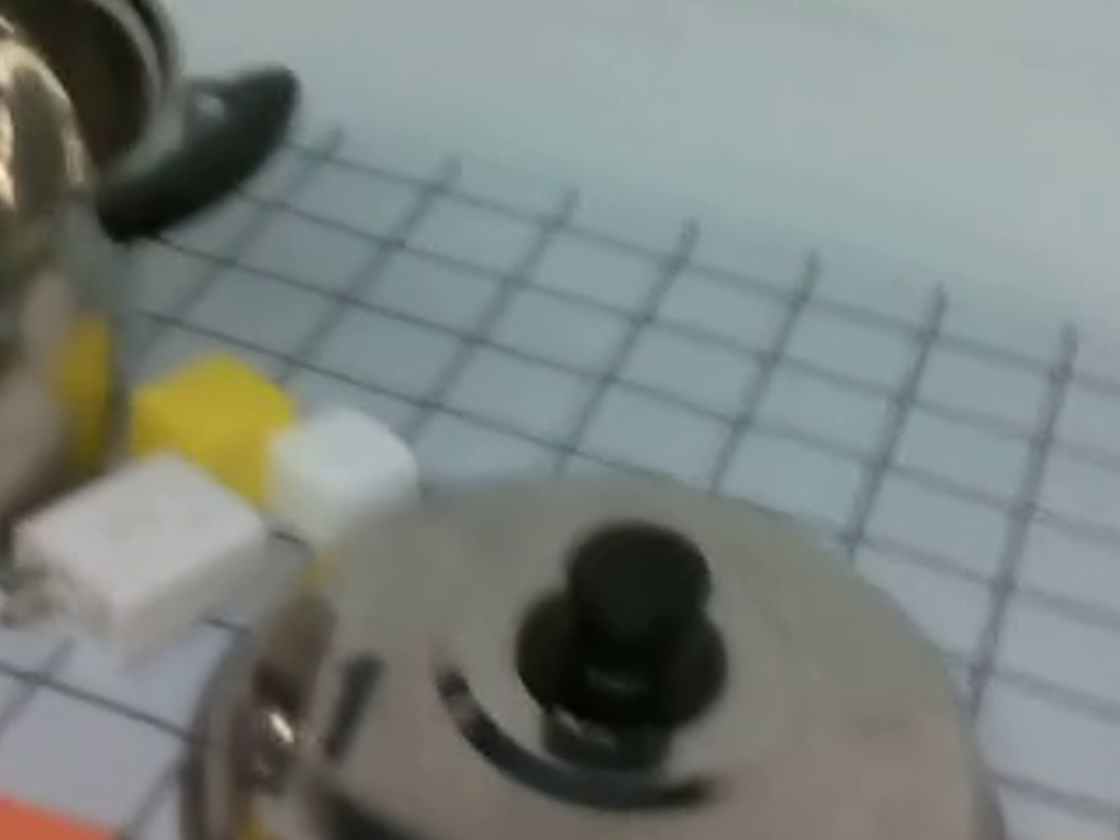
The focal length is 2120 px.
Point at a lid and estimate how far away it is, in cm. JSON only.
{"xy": [579, 743], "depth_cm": 50.3}
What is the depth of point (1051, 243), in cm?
75.7
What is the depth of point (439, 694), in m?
0.51
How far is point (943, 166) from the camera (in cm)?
75.5
